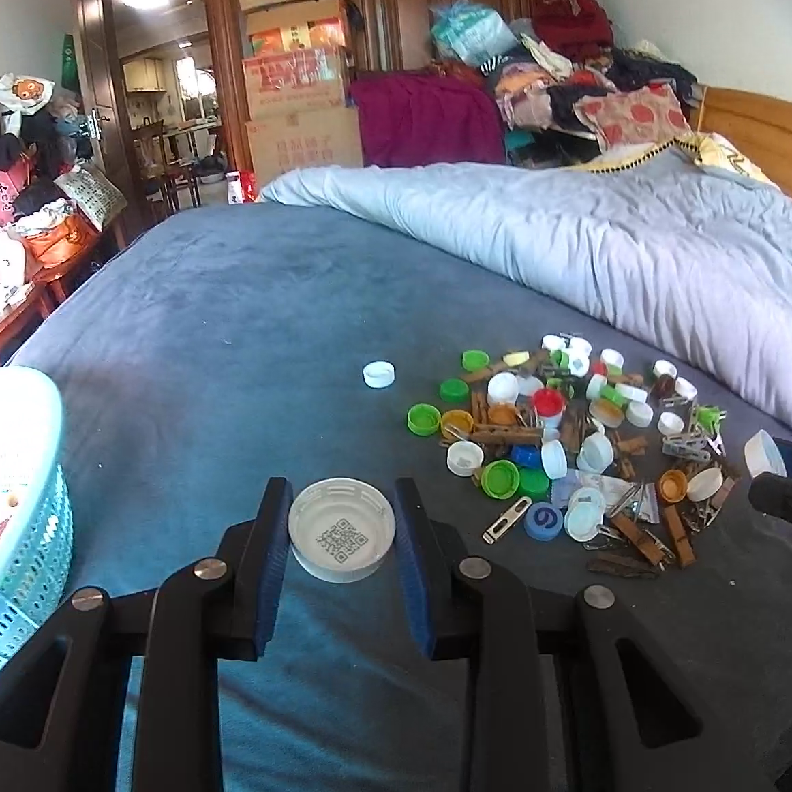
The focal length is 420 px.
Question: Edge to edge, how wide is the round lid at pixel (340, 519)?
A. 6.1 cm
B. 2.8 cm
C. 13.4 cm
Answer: B. 2.8 cm

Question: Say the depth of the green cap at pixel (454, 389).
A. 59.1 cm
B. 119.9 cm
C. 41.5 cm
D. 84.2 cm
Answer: C. 41.5 cm

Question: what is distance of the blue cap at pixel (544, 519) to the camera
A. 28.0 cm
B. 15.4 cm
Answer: A. 28.0 cm

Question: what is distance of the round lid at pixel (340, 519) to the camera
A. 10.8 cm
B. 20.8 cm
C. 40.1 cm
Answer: A. 10.8 cm

